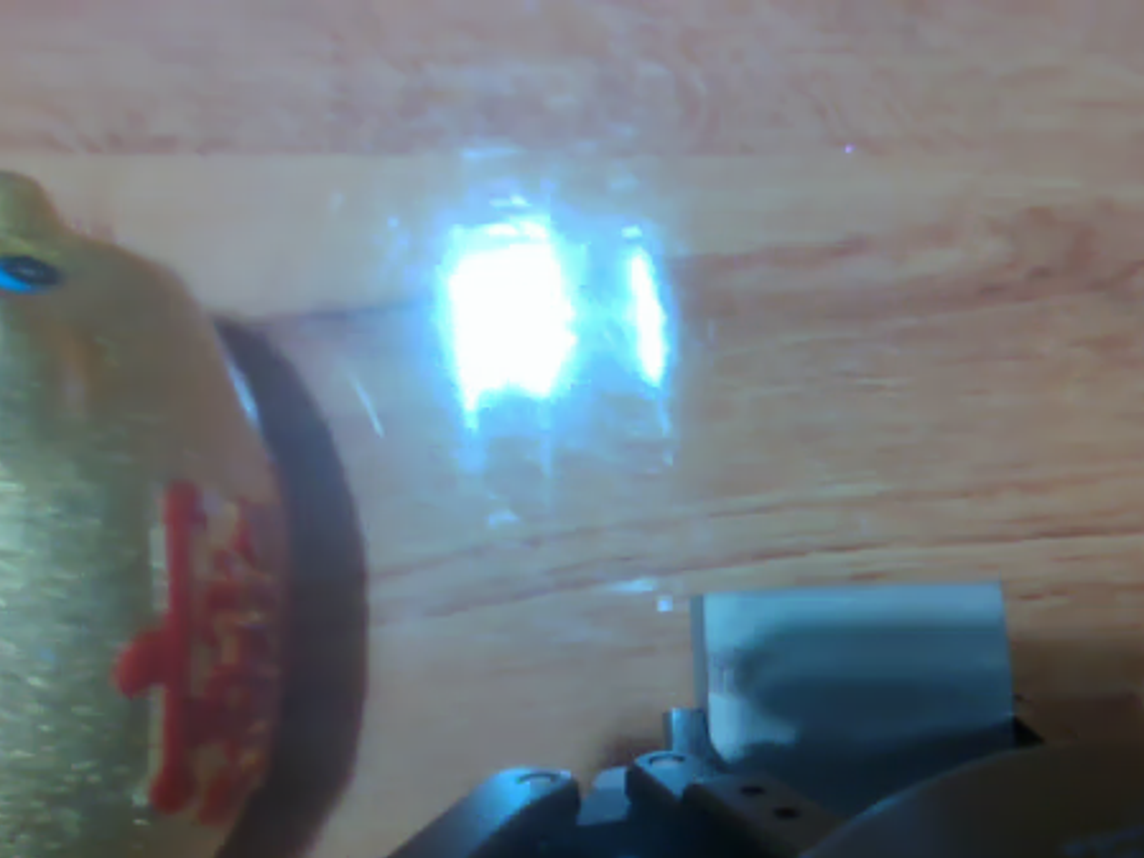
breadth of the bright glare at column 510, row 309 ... 3.1 cm
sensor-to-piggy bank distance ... 18.1 cm
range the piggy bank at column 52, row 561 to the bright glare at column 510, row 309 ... 13.1 cm
